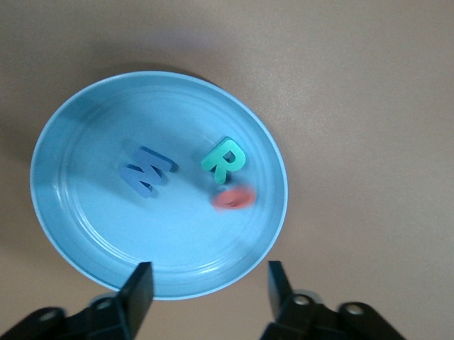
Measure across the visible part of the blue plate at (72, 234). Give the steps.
Actual size ≈ 19.4 cm
Opposite edges: (32, 155), (285, 213)
Size in the image = √((285 − 32)² + (213 − 155)²) = 260 px
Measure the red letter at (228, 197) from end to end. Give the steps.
Actual size ≈ 3.5 cm
Opposite edges: (214, 197), (255, 197)
Size in the image = 255 − 214 = 41 px
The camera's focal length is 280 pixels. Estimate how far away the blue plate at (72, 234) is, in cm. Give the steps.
Depth = focal length × actual size / size in the image = 280 × 19.4 / 260 = 20.9 cm
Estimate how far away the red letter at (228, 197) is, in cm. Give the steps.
Depth = focal length × actual size / size in the image = 280 × 3.5 / 41 = 23.9 cm
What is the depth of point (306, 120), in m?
0.22
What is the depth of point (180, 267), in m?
0.26
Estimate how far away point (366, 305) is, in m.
0.10
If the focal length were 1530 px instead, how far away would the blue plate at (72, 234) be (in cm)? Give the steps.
Depth = focal length × actual size / size in the image = 1530 × 19.4 / 260 = 114.2 cm
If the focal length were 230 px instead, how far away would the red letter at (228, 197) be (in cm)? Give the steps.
Depth = focal length × actual size / size in the image = 230 × 3.5 / 41 = 19.6 cm
